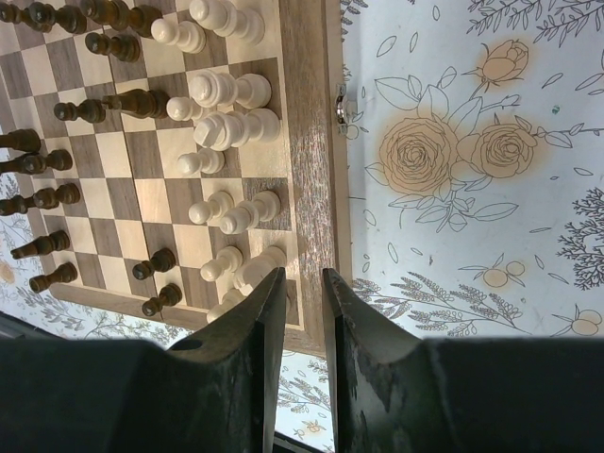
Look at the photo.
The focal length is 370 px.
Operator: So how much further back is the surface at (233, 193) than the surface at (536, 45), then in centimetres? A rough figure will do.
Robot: 6 cm.
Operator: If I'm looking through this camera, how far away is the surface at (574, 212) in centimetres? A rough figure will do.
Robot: 17 cm.
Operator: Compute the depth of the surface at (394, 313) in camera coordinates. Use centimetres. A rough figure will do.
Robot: 23 cm.
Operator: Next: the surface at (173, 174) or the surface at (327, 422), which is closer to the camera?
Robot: The surface at (173, 174).
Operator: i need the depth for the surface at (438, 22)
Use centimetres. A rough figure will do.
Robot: 17 cm.
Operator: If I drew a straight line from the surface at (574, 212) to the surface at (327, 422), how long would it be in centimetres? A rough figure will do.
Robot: 22 cm.
